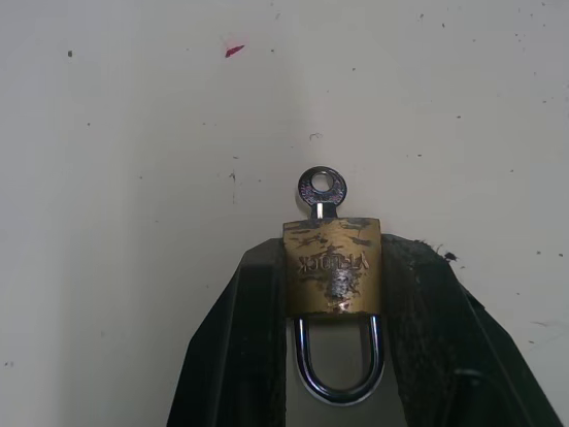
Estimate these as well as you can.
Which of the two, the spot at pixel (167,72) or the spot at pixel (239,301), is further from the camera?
spot at pixel (167,72)
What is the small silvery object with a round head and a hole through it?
A key
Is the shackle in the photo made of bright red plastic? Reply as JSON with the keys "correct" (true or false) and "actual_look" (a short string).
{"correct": false, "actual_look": "shiny silver metal"}
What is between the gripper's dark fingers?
A brass padlock
